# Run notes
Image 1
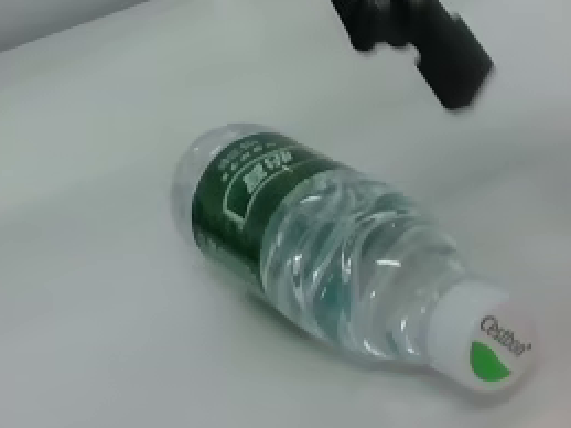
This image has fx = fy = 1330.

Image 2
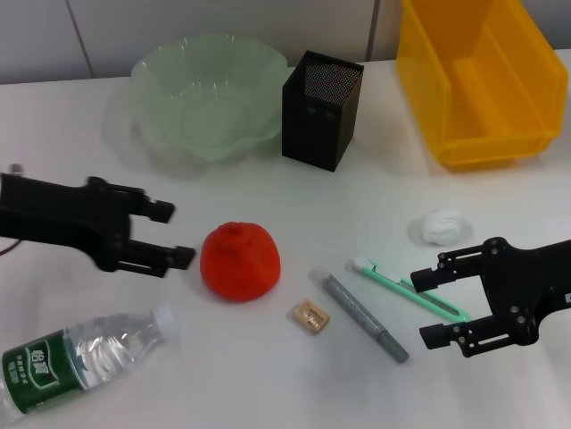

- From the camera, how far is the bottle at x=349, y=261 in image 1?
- Roughly 448 mm.
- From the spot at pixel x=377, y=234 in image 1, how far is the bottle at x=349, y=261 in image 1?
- 13 mm or so.
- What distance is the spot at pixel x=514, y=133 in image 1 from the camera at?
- Approximately 596 mm.
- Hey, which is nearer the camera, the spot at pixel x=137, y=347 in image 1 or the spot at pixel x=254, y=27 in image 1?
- It looks like the spot at pixel x=137, y=347 in image 1 is nearer.
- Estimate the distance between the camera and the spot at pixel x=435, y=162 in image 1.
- That's 591 mm.
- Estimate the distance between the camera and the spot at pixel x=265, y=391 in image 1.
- 479 mm or so.
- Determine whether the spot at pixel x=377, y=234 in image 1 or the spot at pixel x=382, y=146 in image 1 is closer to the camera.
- the spot at pixel x=377, y=234 in image 1
